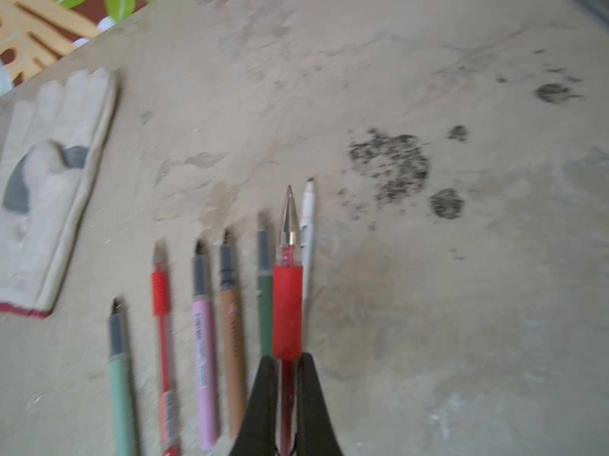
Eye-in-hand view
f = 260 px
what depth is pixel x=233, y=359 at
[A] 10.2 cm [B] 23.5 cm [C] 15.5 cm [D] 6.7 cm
[C]
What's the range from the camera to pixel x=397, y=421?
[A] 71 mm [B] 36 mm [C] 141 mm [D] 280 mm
[C]
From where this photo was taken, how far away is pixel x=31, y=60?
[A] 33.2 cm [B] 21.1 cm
[A]
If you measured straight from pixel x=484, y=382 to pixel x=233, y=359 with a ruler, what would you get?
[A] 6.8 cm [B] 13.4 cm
[B]
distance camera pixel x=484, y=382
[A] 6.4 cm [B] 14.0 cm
[B]
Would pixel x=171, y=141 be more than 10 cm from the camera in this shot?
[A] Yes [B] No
[A]
